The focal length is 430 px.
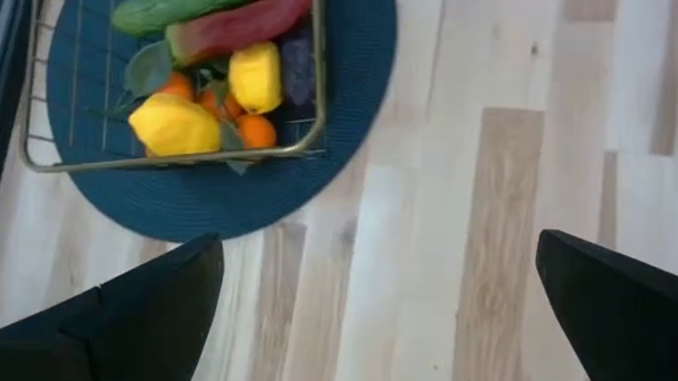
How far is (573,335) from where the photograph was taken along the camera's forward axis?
0.308ft

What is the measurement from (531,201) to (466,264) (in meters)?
0.069

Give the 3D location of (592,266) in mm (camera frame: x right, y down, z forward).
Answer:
(51, 15, 86)

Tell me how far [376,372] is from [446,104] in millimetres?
222

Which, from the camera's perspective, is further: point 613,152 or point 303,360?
point 303,360

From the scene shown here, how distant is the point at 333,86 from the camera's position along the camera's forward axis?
375mm

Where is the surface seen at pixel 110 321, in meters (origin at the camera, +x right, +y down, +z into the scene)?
(-0.034, 0.020, 0.065)

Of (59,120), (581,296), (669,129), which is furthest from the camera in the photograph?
(59,120)

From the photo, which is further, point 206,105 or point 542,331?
point 206,105

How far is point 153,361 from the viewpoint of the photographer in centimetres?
7.6

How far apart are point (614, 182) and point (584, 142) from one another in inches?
1.41

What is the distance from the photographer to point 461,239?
0.336 m

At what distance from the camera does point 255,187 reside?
38.4 cm

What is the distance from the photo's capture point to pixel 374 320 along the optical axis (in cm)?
34.6

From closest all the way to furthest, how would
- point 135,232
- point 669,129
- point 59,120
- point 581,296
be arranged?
point 581,296, point 669,129, point 135,232, point 59,120

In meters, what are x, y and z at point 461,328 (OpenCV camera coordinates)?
(0.092, 0.104, 0.328)

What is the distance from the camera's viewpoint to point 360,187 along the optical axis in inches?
14.23

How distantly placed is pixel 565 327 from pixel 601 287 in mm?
18

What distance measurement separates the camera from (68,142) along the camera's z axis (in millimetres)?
444

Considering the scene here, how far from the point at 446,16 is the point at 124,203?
0.346 meters

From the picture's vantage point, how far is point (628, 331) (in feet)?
0.255

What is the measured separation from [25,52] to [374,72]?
1.318 ft
